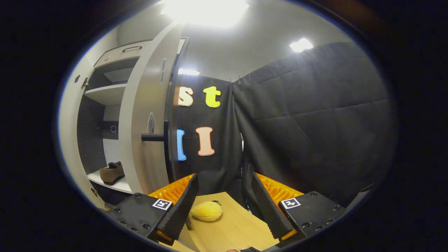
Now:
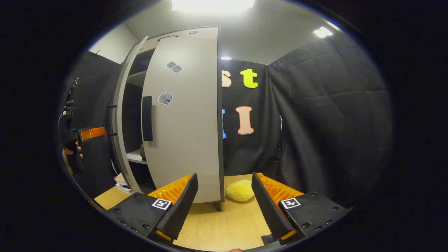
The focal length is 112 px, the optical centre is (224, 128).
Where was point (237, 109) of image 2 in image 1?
[197, 130]
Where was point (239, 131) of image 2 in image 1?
[199, 153]
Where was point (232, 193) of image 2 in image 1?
[198, 214]
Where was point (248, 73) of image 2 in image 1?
[211, 91]
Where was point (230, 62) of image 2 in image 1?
[194, 78]
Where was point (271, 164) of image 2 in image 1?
[235, 182]
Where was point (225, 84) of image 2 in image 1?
[187, 103]
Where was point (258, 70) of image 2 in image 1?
[222, 87]
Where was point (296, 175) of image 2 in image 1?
hidden
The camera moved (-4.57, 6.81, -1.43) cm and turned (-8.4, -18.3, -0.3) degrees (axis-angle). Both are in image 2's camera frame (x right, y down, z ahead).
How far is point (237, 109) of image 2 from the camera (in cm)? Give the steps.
Same point in image 1: (197, 130)
Lens distortion: small
With the camera's turn undone = (197, 130) rotated by (8.4, 18.3, 0.3) degrees = (233, 113)
Parallax in x = 233 - 237 = -4 px, too small to triangulate
Depth ≈ 107.1 cm
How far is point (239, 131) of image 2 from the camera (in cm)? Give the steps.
Same point in image 1: (199, 153)
Lens distortion: small
With the camera's turn undone = (199, 153) rotated by (8.4, 18.3, 0.3) degrees = (235, 136)
Parallax in y = 136 - 131 = 5 px, too small to triangulate
Depth ≈ 108.0 cm
